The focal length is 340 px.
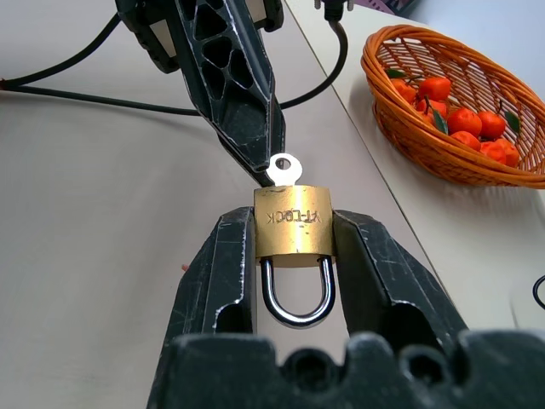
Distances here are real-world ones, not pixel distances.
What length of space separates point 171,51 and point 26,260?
5.94 inches

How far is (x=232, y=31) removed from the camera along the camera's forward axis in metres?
0.098

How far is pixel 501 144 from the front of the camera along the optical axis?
0.404m

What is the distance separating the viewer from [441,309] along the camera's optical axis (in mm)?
62

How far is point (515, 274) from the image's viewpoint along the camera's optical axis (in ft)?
1.126

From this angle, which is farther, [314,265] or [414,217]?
[414,217]

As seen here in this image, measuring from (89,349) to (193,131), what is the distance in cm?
19.1

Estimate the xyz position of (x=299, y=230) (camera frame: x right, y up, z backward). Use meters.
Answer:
(0.008, -0.007, -0.093)

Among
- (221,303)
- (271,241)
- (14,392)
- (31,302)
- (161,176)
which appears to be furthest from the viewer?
(161,176)

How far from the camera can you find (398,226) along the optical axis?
0.326m

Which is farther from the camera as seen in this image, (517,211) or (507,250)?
(517,211)

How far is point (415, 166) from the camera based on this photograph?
395 mm

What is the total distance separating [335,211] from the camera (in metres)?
0.102

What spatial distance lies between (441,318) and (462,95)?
533 millimetres

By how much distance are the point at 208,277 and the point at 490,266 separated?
1.190ft

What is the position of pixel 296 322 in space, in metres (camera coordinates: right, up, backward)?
(0.007, -0.030, -0.086)

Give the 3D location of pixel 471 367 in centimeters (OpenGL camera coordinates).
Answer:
(3.0, -2.5, -5.0)

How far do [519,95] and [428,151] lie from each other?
233 millimetres

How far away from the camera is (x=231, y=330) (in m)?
0.063

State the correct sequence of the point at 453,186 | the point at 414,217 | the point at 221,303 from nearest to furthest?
the point at 221,303 < the point at 414,217 < the point at 453,186

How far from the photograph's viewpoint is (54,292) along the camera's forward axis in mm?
188

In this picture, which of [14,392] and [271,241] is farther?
[14,392]

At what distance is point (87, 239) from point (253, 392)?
20.2cm
